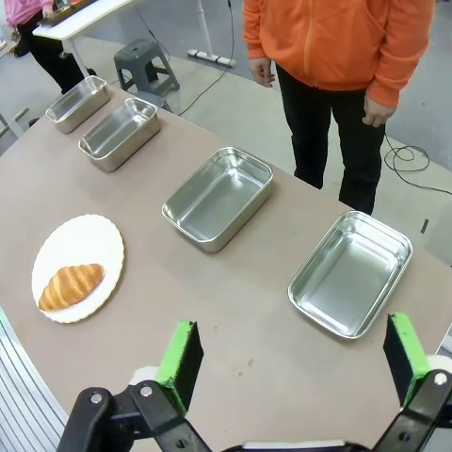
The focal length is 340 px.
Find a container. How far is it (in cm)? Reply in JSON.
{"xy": [348, 277], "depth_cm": 52.0}
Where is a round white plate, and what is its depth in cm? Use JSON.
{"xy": [88, 239], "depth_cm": 59.0}
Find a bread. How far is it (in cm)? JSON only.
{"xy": [71, 284], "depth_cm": 50.8}
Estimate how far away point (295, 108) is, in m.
1.014
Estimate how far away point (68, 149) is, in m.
0.747
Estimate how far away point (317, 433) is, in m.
0.400
